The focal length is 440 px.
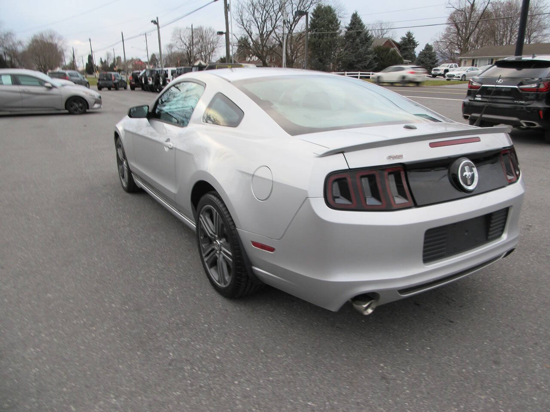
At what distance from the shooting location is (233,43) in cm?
6669

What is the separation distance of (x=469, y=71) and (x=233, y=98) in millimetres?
51783

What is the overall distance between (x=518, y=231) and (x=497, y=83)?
22.0 ft

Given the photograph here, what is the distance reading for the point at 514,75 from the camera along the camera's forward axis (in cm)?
813

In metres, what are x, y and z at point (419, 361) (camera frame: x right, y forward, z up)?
(0.77, 2.35, -0.83)

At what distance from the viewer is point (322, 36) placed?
64.1 meters

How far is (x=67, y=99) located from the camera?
1523 cm

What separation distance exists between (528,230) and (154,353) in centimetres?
354

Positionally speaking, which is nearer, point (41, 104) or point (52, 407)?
point (52, 407)

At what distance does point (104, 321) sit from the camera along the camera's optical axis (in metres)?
2.74

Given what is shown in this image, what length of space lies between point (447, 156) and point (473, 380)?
115 centimetres

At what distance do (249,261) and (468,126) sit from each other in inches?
61.8

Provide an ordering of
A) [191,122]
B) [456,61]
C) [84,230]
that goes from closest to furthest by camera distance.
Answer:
[191,122] → [84,230] → [456,61]

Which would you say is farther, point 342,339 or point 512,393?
point 342,339

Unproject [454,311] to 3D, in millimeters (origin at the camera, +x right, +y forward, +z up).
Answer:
(1150, 2811, -675)

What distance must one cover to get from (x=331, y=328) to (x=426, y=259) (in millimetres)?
756

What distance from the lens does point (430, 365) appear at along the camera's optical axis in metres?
2.32

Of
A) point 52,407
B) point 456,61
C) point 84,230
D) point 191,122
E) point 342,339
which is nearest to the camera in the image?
point 52,407

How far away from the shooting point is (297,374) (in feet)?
7.43

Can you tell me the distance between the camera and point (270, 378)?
7.34 feet

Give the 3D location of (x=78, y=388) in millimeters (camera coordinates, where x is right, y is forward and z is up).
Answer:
(-967, 2160, -897)

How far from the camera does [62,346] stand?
2477 mm
